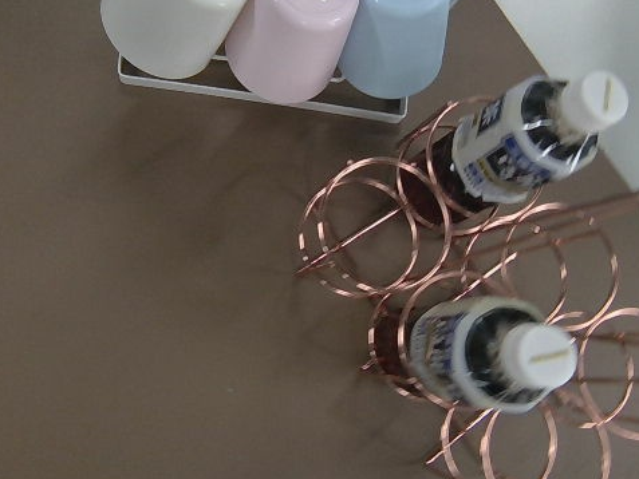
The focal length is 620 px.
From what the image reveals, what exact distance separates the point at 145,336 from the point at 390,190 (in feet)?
0.74

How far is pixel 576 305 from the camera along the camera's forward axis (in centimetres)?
57.7

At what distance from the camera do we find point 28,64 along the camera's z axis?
0.46 meters

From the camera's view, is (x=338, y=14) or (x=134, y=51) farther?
(x=134, y=51)

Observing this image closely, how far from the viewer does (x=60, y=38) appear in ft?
1.54

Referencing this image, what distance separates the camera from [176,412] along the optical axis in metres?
0.47

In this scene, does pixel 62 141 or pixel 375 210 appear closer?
pixel 62 141

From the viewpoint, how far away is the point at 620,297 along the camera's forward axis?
59.2 cm

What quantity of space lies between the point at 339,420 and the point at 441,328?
15.2cm

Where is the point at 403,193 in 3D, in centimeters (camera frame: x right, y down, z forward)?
(7.0, -3.9, 51.8)

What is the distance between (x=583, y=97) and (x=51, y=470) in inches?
16.73

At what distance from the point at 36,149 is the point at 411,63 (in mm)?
278

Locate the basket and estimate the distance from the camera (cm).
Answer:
[445,281], 54.2 cm

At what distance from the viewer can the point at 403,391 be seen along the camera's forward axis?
502 mm

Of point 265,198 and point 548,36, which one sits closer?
point 265,198

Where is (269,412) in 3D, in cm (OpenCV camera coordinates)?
(-3.9, 13.5, 49.0)

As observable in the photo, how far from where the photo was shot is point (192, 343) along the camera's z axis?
47.8 cm

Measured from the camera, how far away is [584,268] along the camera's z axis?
1.918ft
